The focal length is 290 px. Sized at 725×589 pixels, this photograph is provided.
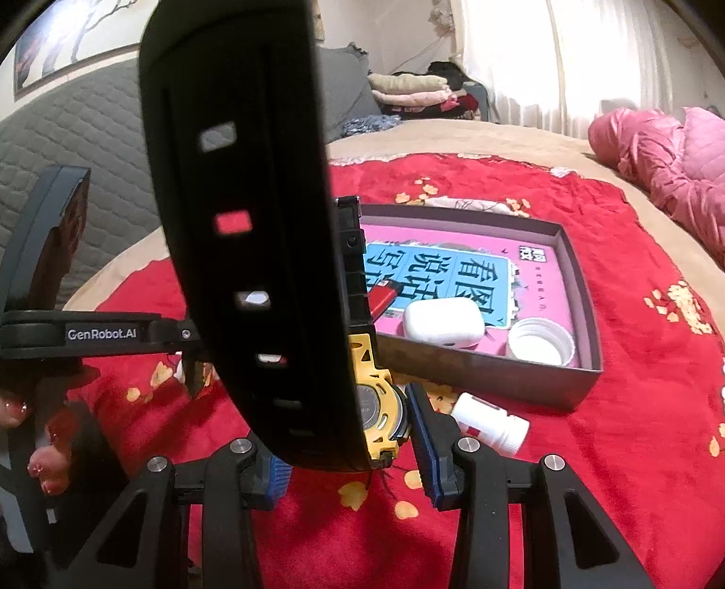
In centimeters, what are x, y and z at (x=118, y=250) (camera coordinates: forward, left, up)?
(51.8, 58.8, 11.9)

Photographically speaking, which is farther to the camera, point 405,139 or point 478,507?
point 405,139

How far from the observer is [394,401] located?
102 millimetres

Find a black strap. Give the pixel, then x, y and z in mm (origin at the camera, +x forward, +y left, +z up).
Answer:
[250, 217], at (36, 15, 10)

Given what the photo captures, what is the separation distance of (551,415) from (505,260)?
7.07 inches

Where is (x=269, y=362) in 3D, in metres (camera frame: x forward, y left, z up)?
(0.047, 0.016, -0.012)

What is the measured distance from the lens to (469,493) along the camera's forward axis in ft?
0.182

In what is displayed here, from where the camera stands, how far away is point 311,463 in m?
0.066

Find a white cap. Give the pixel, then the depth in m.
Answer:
[542, 342], 0.180 m

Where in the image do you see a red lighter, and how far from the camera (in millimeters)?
(384, 294), 245 millimeters

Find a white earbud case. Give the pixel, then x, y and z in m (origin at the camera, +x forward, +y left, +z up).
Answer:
(443, 323), at (0.195, -0.056, -0.019)

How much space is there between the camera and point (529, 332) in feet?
0.612

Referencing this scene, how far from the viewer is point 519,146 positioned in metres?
0.829

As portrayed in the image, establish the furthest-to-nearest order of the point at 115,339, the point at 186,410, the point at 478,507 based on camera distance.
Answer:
the point at 186,410, the point at 115,339, the point at 478,507

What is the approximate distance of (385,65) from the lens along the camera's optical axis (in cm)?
187.4

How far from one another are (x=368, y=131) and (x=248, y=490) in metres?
1.485

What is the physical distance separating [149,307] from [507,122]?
9.397 ft

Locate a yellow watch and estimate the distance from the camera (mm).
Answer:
(379,410), 99 mm

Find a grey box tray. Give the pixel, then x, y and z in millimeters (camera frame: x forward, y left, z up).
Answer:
(580, 292), at (197, -184, 5)

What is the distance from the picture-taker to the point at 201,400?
7.65 inches

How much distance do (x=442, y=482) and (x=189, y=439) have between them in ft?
0.618

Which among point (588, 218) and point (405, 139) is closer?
point (588, 218)

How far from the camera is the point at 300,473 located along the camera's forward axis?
145 mm
